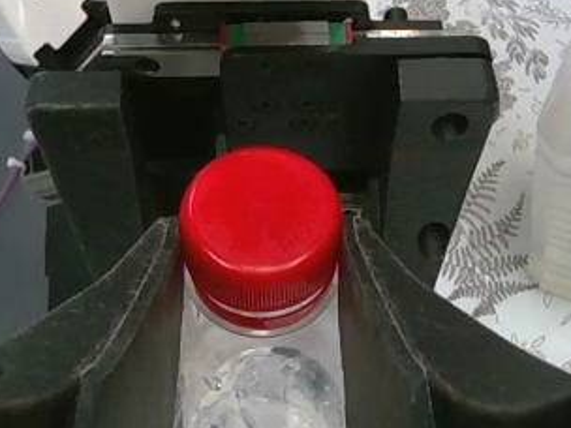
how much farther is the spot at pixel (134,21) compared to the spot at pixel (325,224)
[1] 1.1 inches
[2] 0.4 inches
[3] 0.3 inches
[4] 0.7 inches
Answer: [1]
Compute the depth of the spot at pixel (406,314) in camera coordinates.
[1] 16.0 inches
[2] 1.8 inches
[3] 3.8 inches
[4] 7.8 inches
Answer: [3]
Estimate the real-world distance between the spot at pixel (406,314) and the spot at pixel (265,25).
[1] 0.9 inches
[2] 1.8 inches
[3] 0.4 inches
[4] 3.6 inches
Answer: [4]
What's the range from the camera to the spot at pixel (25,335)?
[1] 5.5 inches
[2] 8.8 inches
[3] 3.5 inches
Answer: [3]
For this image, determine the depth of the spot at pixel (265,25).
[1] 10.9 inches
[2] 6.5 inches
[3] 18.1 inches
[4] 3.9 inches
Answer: [2]
